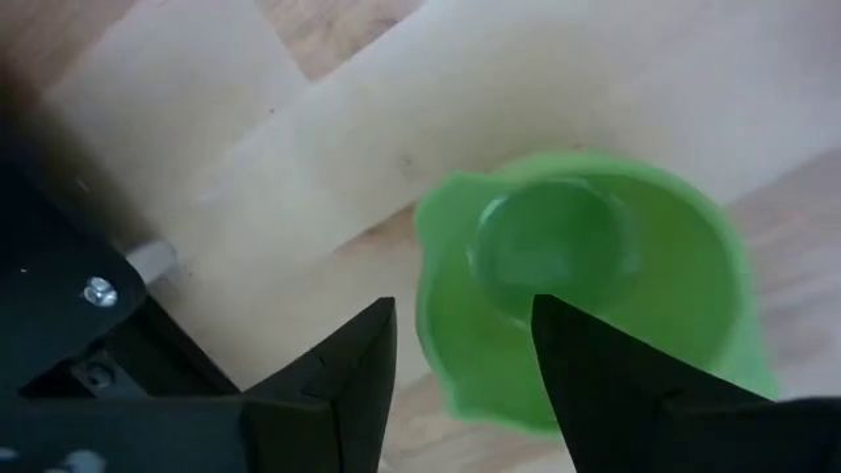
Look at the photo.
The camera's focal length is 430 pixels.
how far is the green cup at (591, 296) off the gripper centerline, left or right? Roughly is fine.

Right by 4 cm

